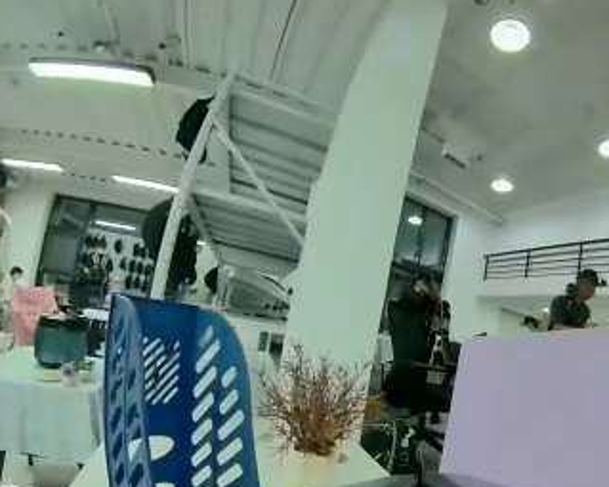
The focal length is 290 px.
the spot at pixel [277, 107] distance from lens:
1.25 metres
the spot at pixel [231, 170] depth estimate:
1.96 metres
Distance (the spot at pixel [277, 107], the spot at pixel [556, 260]):
6.67 metres
Euclidean distance the spot at pixel [231, 170] to the spot at pixel [506, 195]:
7.63 metres
